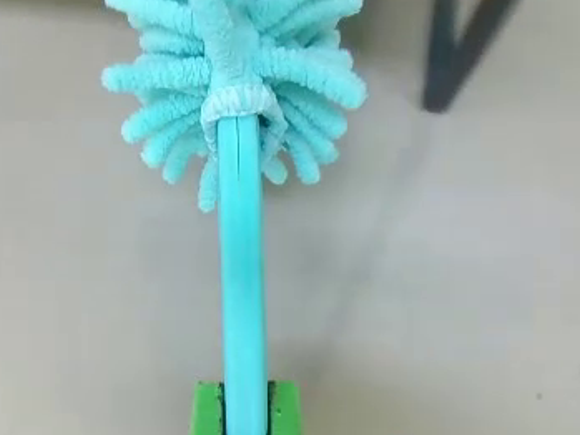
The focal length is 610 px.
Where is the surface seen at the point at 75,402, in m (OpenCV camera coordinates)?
(-0.105, 0.093, 0.279)

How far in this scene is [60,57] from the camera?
0.298 meters

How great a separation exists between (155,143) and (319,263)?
0.140 meters

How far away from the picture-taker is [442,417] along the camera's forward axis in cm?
25.8

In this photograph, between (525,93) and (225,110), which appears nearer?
(225,110)

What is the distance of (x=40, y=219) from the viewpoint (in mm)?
290

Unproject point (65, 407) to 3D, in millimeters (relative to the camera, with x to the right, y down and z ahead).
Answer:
(-111, 96, 280)

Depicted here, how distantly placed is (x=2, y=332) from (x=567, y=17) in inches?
12.97

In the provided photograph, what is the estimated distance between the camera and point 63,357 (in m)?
0.282

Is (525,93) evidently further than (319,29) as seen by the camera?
Yes

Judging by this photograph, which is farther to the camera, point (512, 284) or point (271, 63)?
point (512, 284)

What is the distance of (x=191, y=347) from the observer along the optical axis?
27.5 centimetres

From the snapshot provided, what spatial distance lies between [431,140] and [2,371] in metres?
0.244

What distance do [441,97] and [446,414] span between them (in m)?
0.141

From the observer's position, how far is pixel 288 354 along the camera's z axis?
0.269 meters

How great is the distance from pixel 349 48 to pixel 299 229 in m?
0.089

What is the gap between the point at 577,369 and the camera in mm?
252

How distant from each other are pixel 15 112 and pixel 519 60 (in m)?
0.257

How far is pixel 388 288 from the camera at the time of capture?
267mm

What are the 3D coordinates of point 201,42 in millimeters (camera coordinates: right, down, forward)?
(-19, -39, 130)

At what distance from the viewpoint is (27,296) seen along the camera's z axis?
288 millimetres
